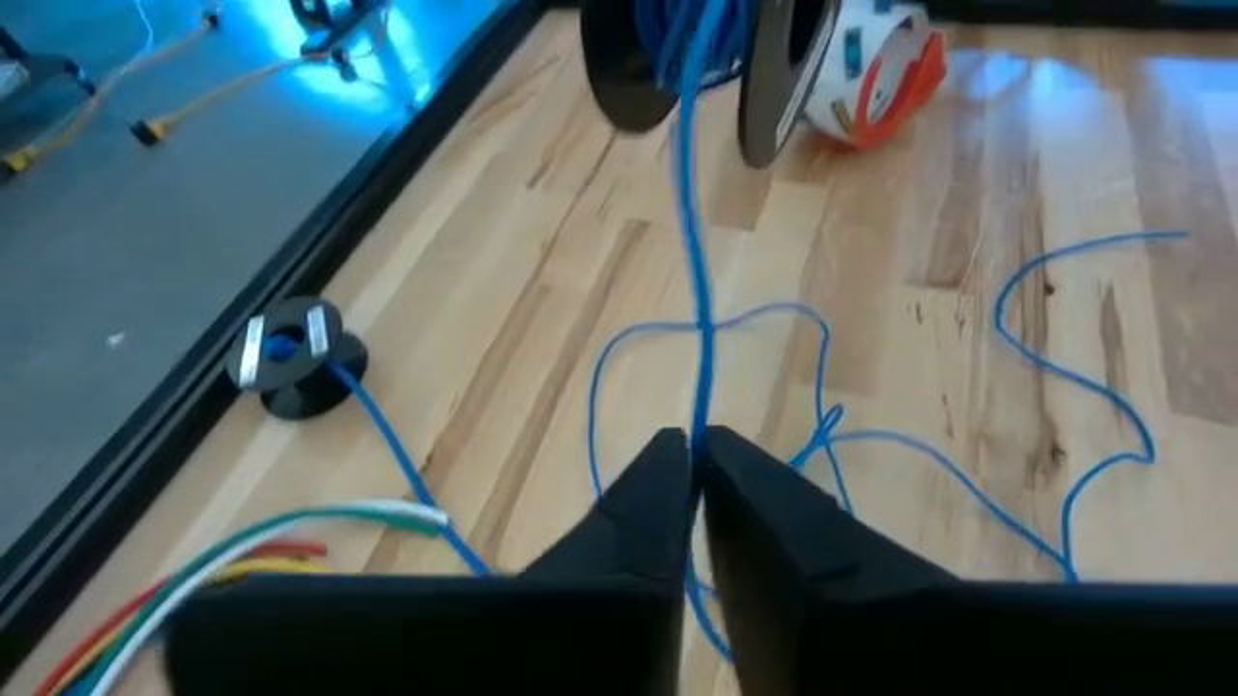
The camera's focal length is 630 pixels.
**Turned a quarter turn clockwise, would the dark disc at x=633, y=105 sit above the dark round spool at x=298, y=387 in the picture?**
no

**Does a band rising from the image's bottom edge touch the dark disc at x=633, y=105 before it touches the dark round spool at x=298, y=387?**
no

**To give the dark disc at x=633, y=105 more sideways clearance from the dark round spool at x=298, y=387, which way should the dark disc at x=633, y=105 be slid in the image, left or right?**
right

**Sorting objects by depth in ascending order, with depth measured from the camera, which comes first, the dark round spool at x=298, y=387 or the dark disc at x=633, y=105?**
the dark disc

